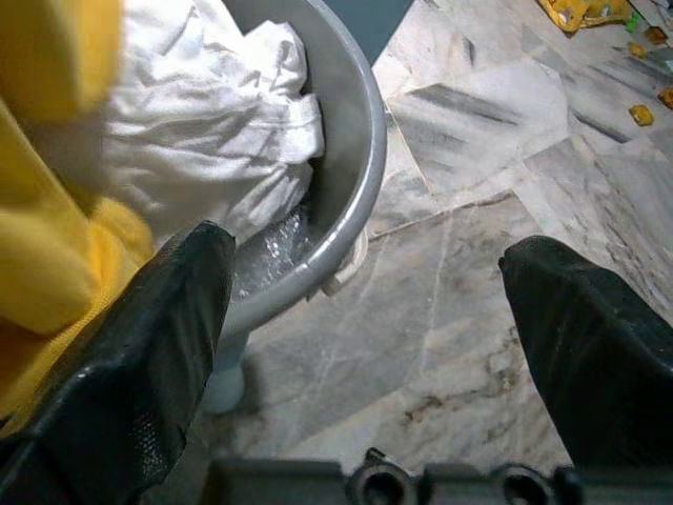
What distance separates point (663,41) from the camera (millimetres)? 1559 millimeters.
Depth comparison between point (157,62) and point (661,302): which is farther? point (661,302)
Point (157,62) is how far from point (257,238) (millimetres)? Somewhere around 144 millimeters.
